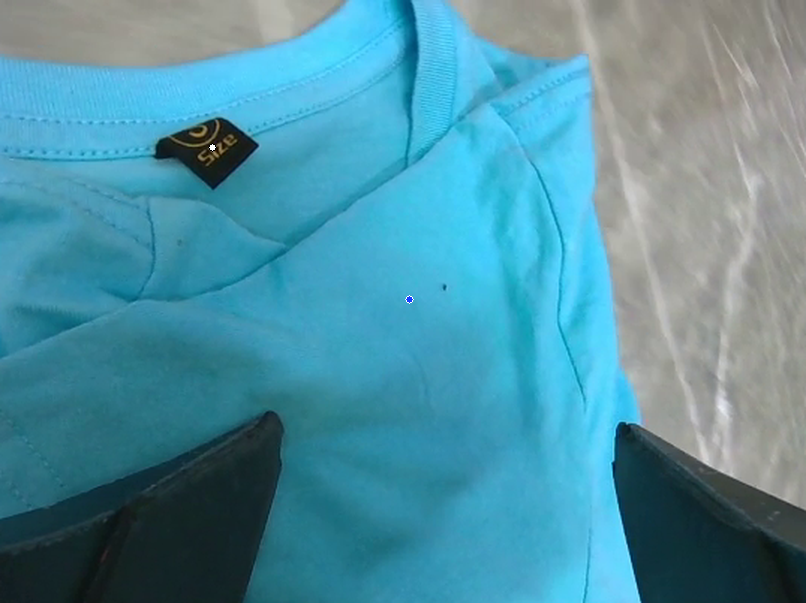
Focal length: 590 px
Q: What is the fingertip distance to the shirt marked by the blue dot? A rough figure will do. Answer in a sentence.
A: Right now, the shirt marked by the blue dot is 2 inches from the gripper tips.
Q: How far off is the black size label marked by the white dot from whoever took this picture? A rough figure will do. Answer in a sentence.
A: The black size label marked by the white dot is at a depth of 6 inches.
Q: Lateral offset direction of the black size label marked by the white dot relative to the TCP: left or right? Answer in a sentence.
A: To reach the black size label marked by the white dot, the hand has to go left.
